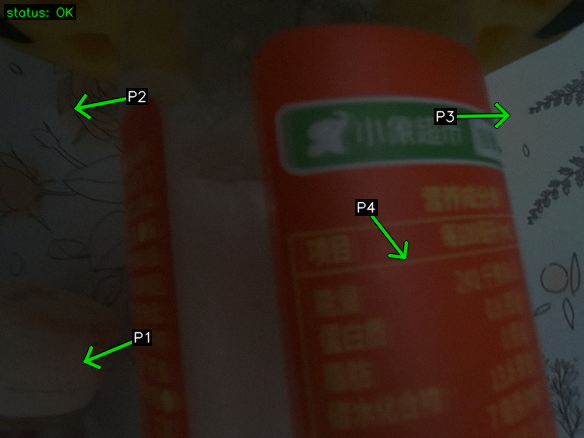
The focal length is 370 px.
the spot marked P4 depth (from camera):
4.6 cm
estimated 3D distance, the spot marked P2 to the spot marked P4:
9.5 cm
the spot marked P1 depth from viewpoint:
7.4 cm
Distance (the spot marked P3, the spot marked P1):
11.4 cm
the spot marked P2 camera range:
9.7 cm
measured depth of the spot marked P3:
9.3 cm
